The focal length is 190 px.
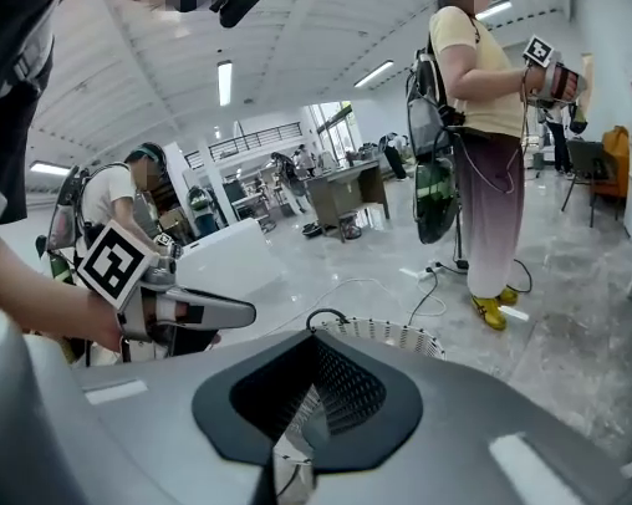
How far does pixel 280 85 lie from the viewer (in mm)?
2918

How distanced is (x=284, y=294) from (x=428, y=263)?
112.5 centimetres

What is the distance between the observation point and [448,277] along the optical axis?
40.31 inches

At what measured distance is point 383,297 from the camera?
43.40 inches

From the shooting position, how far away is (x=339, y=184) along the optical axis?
195.1 cm

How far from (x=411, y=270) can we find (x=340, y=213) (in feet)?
3.562

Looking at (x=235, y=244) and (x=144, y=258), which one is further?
(x=235, y=244)

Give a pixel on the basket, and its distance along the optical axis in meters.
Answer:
(386, 332), 0.471 meters

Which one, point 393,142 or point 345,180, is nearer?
point 345,180

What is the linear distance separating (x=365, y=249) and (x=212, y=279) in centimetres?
142.2

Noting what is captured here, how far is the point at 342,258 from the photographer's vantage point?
1.736 metres

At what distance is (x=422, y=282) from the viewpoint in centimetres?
108.0

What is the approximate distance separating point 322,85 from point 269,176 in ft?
8.405

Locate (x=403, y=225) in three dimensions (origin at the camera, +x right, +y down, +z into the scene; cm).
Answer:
(95.2, -28.3, 190.6)

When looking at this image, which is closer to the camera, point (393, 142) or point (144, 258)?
point (144, 258)

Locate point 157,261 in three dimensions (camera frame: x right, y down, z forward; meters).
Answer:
(-0.180, 0.013, 0.176)

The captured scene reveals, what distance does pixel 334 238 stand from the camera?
224.7 centimetres

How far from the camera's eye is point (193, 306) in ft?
0.557
